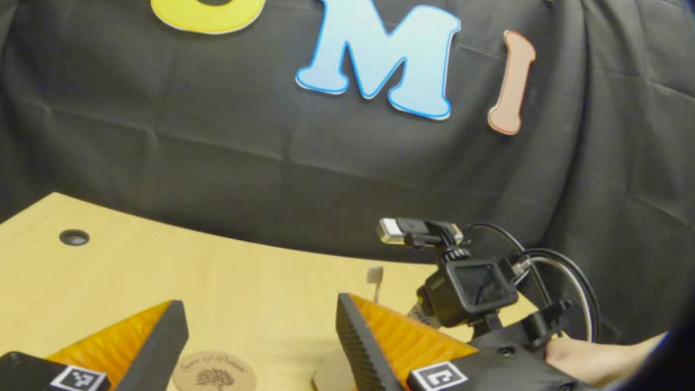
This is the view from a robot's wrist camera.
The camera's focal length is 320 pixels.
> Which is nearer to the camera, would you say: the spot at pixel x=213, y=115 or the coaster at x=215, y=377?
coaster at x=215, y=377
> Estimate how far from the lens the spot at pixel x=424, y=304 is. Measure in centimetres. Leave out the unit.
29.1
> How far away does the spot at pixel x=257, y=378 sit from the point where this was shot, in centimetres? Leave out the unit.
33.1
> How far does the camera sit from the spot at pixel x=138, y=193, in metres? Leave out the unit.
0.689
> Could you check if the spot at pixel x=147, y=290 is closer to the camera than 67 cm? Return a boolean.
True
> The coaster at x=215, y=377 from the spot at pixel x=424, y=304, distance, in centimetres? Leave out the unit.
26.6
